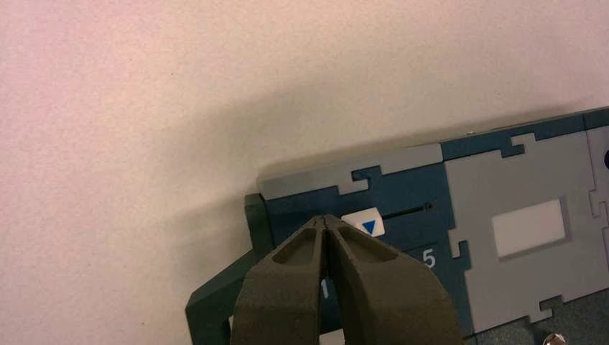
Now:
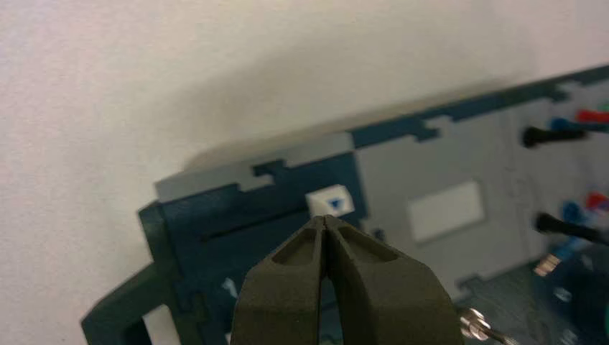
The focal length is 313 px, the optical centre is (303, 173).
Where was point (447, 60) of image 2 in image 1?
[511, 82]
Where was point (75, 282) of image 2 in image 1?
[148, 276]
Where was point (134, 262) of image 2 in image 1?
[204, 261]
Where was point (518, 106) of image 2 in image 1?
[603, 128]
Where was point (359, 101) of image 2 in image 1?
[425, 118]
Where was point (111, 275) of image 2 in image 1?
[181, 272]
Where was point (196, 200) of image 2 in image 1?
[297, 199]
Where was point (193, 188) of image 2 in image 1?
[296, 187]
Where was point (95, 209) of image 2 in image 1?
[172, 206]
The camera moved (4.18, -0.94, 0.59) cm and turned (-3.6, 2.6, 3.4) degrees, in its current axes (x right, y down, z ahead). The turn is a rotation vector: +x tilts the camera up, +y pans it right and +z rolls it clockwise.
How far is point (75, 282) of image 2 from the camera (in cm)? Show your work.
Same point in image 1: (148, 276)
Lens distortion: small
With the camera's turn undone = (148, 276) rotated by (3.6, -2.6, -3.4) degrees = (139, 266)
Disparity in x = 139 - 75 = 64 px
Pixels from centre = 139 - 303 = -164 px
Depth = (focal length · move right - pixels from centre · move ahead) / disparity = (313 · 4.18 - (-164) · 0.59) / 64 = (1308.34 - (-96.76)) / 64 = 1405.1 / 64 = 22.0 cm
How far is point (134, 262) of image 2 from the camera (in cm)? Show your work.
Same point in image 1: (204, 261)
Lens distortion: small
With the camera's turn undone = (204, 261) rotated by (3.6, -2.6, -3.4) degrees = (195, 247)
Disparity in x = 195 - 134 = 61 px
Pixels from centre = 195 - 303 = -108 px
Depth = (focal length · move right - pixels from centre · move ahead) / disparity = (313 · 4.18 - (-108) · 0.59) / 61 = (1308.34 - (-63.72)) / 61 = 1372.06 / 61 = 22.5 cm
